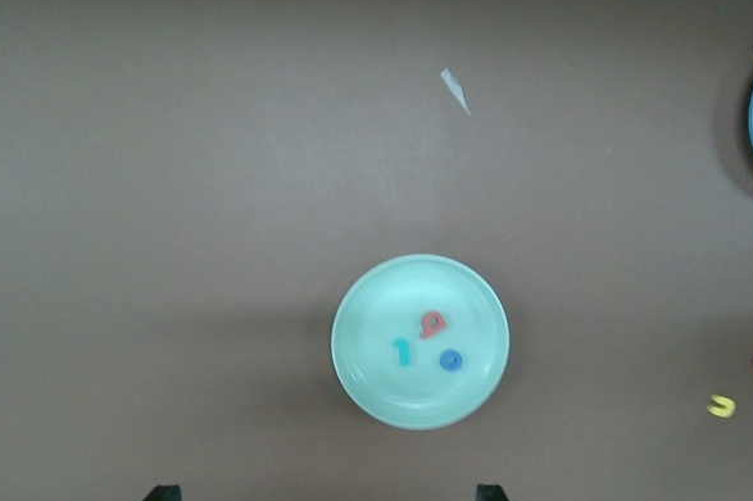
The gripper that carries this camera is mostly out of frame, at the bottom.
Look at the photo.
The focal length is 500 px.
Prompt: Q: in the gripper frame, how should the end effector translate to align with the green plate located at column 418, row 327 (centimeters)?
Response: right 7.4cm, then up 0.4cm

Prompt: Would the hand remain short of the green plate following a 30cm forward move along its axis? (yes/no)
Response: yes

